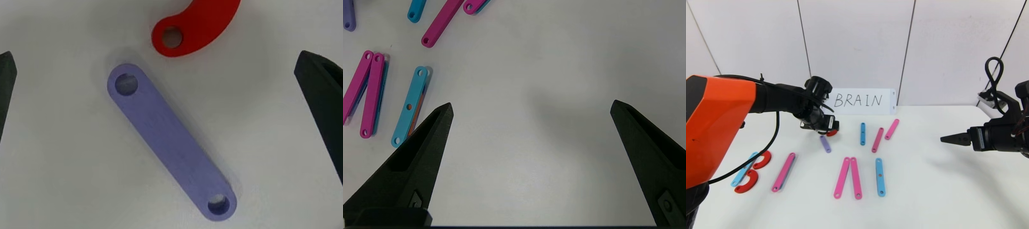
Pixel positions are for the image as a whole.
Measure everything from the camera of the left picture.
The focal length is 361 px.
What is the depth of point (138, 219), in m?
0.17
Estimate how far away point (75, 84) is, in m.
0.17
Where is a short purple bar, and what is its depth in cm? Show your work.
Pixel: (172, 141)
Endpoints: (114, 67), (229, 217)
Size in pixels = √((229 − 114)² + (217 − 67)²) = 189 px
True size ≈ 8.8 cm
Distance from the camera = focal length × true size / size in pixels = 361 × 8.8 / 189 = 16.8 cm
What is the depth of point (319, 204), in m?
0.17
